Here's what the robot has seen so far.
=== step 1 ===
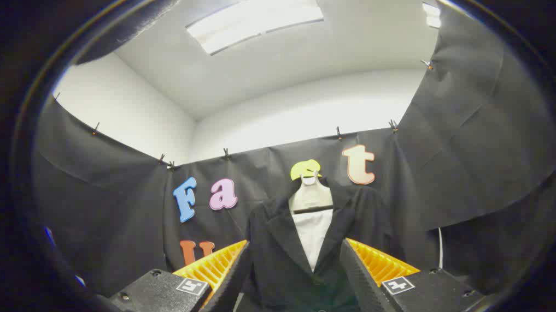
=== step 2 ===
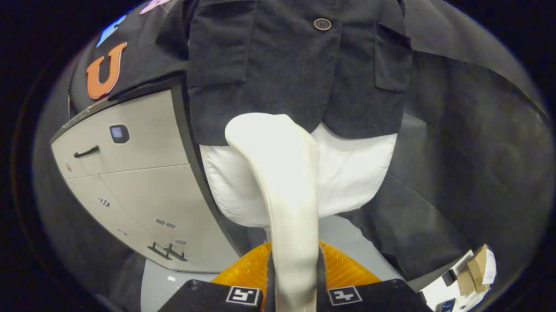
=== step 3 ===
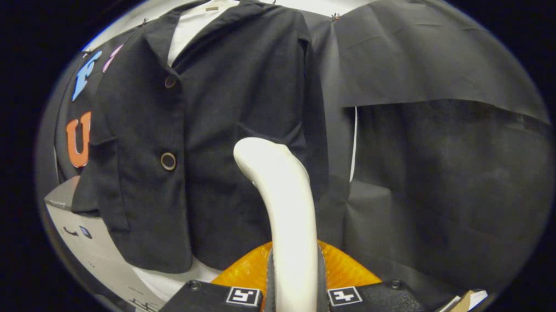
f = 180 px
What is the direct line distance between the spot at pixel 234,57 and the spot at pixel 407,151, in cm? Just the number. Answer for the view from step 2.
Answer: 88.6
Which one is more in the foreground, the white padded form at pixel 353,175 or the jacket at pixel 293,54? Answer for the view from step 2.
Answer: jacket
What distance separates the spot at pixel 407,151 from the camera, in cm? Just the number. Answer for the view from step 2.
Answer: 71.4
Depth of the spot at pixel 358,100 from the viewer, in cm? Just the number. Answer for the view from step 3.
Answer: 64.4
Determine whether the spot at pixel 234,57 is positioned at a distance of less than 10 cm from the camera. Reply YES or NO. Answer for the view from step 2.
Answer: NO.
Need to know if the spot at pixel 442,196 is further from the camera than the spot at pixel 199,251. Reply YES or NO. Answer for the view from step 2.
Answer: YES.
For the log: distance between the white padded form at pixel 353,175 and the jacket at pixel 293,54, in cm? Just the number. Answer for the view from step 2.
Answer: 25.3
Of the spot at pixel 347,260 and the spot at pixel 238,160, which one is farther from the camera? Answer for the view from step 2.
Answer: spot at pixel 238,160
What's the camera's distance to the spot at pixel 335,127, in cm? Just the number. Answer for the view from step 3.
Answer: 76.7
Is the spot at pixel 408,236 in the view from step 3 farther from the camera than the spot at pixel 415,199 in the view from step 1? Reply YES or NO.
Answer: NO.
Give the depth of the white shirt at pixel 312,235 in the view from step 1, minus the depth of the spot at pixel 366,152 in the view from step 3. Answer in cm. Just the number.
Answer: -32.0
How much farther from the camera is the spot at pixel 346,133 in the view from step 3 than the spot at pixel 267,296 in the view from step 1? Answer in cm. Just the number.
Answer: 43.7
